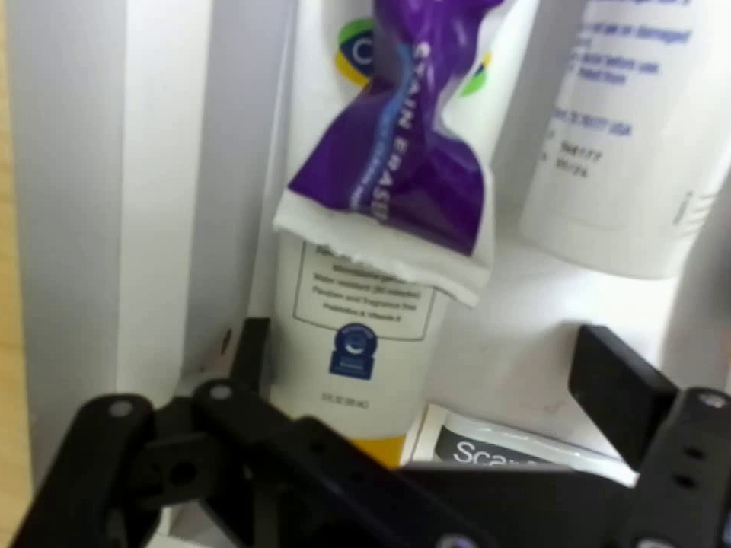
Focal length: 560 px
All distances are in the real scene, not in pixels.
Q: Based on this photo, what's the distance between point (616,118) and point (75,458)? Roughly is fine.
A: About 0.12 m.
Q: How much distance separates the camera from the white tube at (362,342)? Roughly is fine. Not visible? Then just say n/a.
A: About 0.15 m.
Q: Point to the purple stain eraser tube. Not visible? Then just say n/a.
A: (408,152)
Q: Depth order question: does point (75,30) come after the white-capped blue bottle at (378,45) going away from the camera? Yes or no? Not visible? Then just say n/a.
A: n/a
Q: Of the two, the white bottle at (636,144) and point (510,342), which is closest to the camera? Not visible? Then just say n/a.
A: The white bottle at (636,144).
